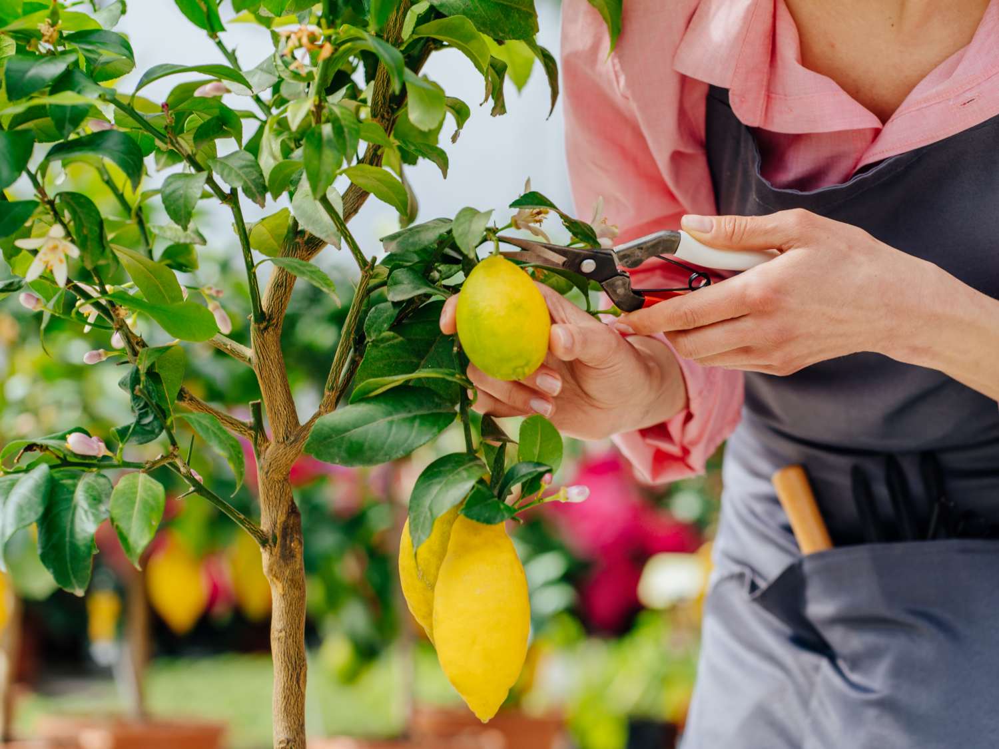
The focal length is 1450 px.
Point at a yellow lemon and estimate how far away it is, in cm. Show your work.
Location: (481, 615)
Endpoints: (477, 523), (483, 721)
Size in the image = √((483 − 477)² + (721 − 523)²) = 198 px
Real size ≈ 10.5 cm
Depth = focal length × real size ÷ size in the image = 1450 × 10.5 ÷ 198 = 76.9 cm
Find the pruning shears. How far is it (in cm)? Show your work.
Location: (633, 257)
Endpoints: (503, 253), (774, 255)
Size in the image = √((774 − 503)² + (255 − 253)²) = 271 px
Real size ≈ 16.5 cm
Depth = focal length × real size ÷ size in the image = 1450 × 16.5 ÷ 271 = 88.3 cm
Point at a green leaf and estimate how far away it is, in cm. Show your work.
Location: (381, 427)
Endpoints: (305, 449), (453, 407)
Size in the image = √((453 − 305)² + (449 − 407)²) = 154 px
Real size ≈ 8.0 cm
Depth = focal length × real size ÷ size in the image = 1450 × 8.0 ÷ 154 = 75.3 cm
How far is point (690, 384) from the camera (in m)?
1.10
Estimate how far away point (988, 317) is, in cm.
88.9
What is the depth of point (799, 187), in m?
1.02
